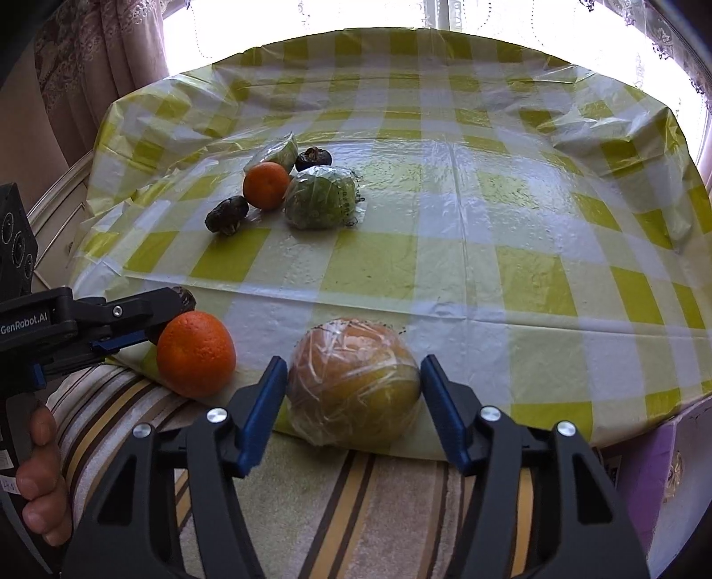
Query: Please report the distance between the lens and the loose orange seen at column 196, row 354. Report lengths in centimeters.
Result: about 11.0 centimeters
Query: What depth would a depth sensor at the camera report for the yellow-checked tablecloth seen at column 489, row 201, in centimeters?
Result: about 20.5 centimeters
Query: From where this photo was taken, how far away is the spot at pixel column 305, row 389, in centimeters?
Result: about 10.0 centimeters
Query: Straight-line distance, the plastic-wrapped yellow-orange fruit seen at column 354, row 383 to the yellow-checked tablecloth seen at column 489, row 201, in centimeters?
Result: about 19.4 centimeters
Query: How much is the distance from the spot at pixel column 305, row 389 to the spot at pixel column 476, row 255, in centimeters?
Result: about 13.7 centimeters
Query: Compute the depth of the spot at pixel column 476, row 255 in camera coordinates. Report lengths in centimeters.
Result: about 17.0 centimeters
